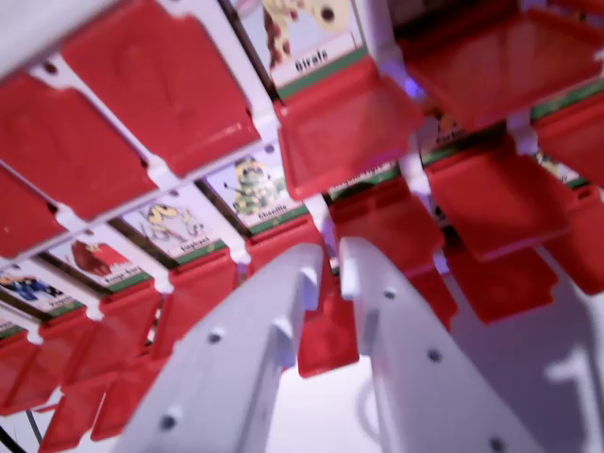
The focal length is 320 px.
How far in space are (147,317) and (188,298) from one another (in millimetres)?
16

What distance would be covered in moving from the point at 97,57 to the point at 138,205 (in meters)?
0.04

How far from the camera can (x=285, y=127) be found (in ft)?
0.26

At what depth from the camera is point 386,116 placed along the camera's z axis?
6.4 cm

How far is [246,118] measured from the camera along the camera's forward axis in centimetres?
7.9

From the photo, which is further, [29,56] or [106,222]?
[106,222]

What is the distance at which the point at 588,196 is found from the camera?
0.12 meters

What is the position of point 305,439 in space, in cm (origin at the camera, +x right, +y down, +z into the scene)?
(0.1, 11.1, 16.1)

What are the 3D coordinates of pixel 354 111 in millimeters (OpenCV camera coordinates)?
(11, -22, 71)

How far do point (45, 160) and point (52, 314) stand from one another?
3.44 inches

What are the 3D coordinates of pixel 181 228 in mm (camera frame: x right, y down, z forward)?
(-42, 5, 112)

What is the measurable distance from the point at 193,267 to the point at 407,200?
78mm

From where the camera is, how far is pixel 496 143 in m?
0.10

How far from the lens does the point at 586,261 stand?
10.5cm

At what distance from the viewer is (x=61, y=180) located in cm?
8.5

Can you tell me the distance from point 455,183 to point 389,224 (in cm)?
2.2

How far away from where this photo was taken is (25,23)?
0.198ft

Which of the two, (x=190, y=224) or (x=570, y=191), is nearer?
(x=570, y=191)

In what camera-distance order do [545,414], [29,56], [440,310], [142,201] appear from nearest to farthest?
[29,56], [142,201], [440,310], [545,414]

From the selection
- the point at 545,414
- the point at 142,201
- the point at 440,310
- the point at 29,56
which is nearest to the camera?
the point at 29,56

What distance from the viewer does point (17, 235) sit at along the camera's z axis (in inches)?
3.72

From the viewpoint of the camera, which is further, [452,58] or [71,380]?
[71,380]

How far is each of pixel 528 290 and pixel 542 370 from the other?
6.3 centimetres
